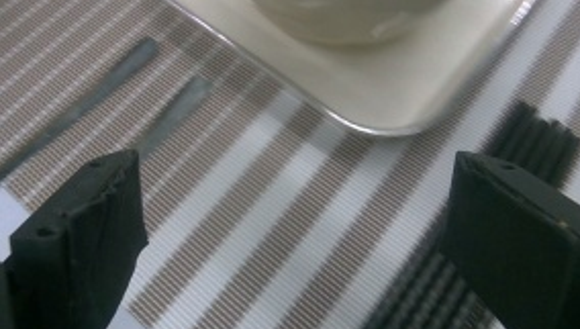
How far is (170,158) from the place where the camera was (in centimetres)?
17.8

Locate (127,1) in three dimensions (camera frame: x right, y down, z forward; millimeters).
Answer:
(-80, -81, 210)

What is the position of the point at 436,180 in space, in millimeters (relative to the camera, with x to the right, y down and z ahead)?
(56, 6, 179)

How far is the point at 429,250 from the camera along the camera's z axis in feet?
0.544

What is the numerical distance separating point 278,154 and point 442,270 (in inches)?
2.89

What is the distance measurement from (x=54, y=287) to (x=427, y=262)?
0.429 ft

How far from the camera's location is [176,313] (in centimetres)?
15.5

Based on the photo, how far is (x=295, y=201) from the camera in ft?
0.568

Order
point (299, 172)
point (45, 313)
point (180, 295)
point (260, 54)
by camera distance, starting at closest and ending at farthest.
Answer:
point (45, 313), point (180, 295), point (299, 172), point (260, 54)

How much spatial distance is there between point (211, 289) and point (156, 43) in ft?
0.369

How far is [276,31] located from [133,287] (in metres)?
0.126

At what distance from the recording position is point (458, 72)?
0.652 ft

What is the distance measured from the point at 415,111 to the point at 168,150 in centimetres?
10.4

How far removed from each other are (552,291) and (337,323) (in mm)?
93

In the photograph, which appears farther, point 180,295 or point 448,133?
point 448,133

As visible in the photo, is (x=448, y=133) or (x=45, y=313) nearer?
(x=45, y=313)

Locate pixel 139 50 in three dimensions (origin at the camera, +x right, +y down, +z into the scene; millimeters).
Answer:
(-69, -53, 197)

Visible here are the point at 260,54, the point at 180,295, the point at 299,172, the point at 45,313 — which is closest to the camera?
the point at 45,313

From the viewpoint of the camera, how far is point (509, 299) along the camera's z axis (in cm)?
8.3

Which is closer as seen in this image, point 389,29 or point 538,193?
point 538,193

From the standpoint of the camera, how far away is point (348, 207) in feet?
0.568

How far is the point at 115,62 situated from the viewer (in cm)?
19.5

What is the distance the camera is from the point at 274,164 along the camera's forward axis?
0.179 meters
